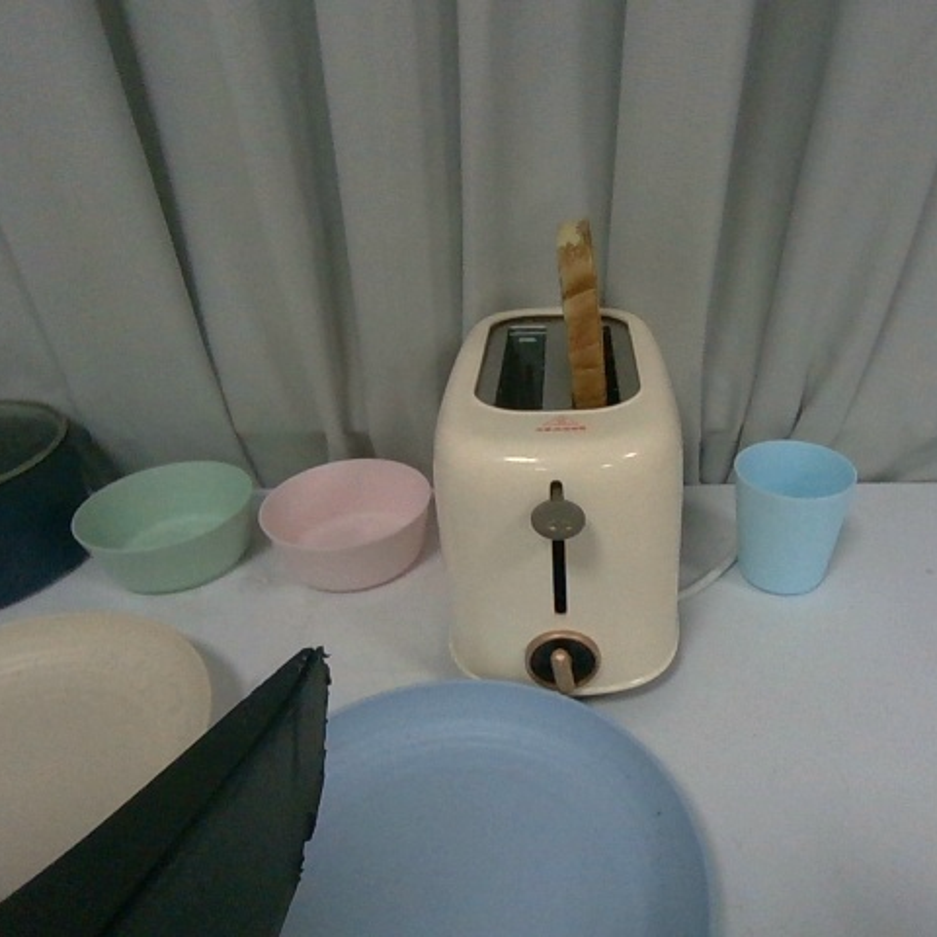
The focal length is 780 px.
Can I get the width of the light blue cup?
A. 45 mm B. 32 mm C. 22 mm D. 65 mm
Answer: D. 65 mm
How far does the camera sit from the pot?
A. 493 mm B. 788 mm C. 309 mm
Answer: A. 493 mm
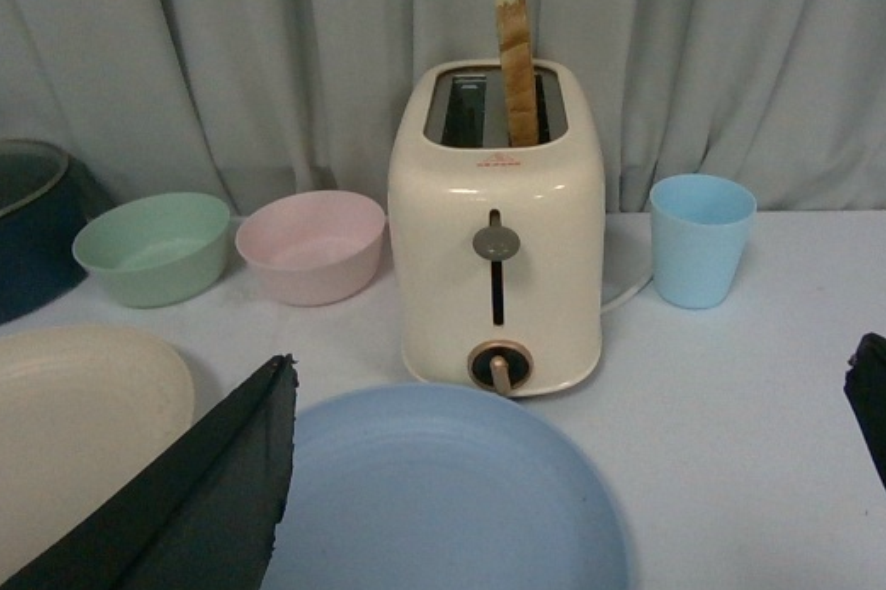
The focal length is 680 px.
How far does the camera sit from the cream plate at column 60, row 412?
A. 434 mm B. 146 mm C. 252 mm
Answer: A. 434 mm
